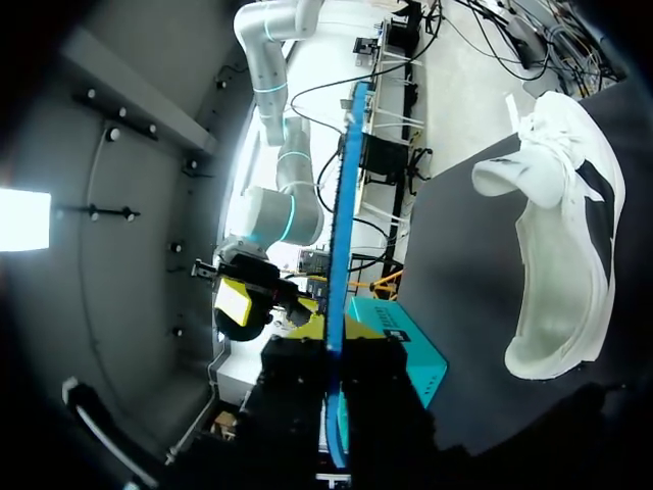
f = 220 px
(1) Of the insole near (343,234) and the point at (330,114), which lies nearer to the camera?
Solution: the insole near (343,234)
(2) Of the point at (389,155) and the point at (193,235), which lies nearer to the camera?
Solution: the point at (389,155)
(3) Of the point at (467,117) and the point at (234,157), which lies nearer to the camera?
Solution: the point at (467,117)
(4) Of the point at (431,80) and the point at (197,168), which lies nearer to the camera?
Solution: the point at (431,80)
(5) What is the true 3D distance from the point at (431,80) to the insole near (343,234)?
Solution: 3.4 meters
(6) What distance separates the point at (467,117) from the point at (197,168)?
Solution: 3.7 meters
